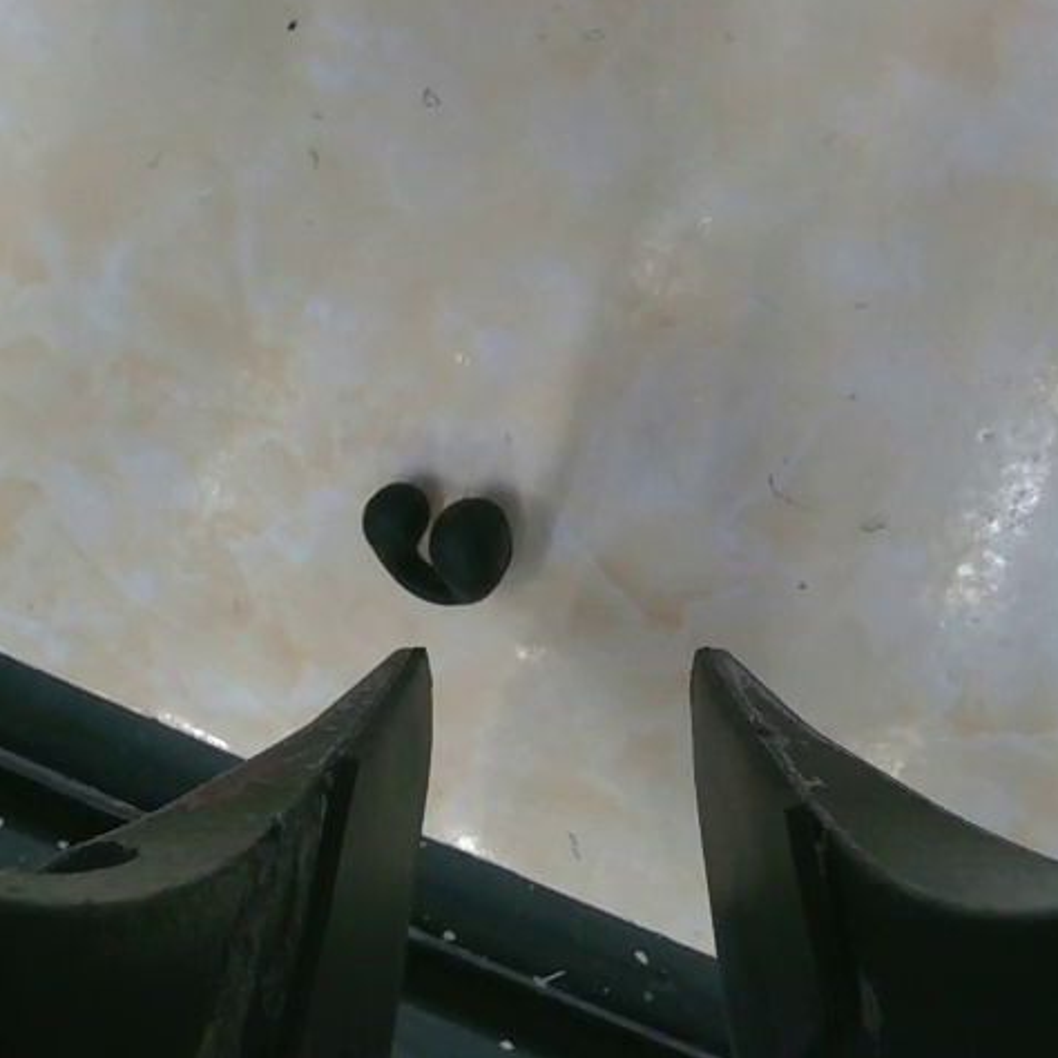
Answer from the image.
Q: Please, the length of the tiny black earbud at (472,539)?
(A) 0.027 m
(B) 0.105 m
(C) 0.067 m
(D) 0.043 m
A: A
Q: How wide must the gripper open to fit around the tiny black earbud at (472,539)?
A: 0.017 m
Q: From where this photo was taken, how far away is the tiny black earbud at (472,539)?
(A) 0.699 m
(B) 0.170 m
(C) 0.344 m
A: B
